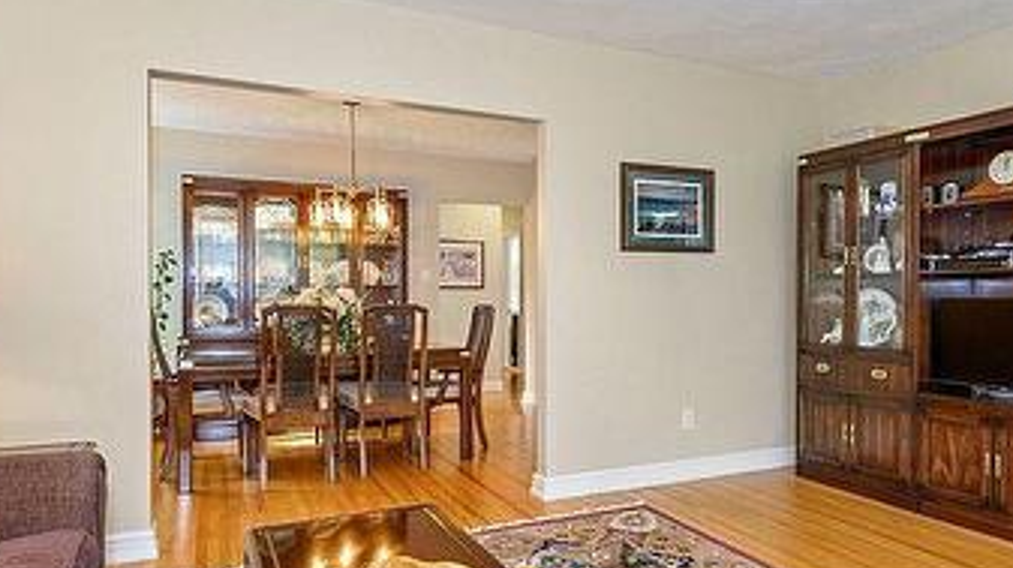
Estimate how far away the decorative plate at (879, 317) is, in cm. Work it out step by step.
Opposite edges: (879, 287), (879, 348)
Actual span ≈ 34.1 cm
Apparent span = 348 − 287 = 61 px
Focal length ≈ 730 px
Distance from the camera = focal length × actual span / apparent span = 730 × 34.1 / 61 = 408.1 cm
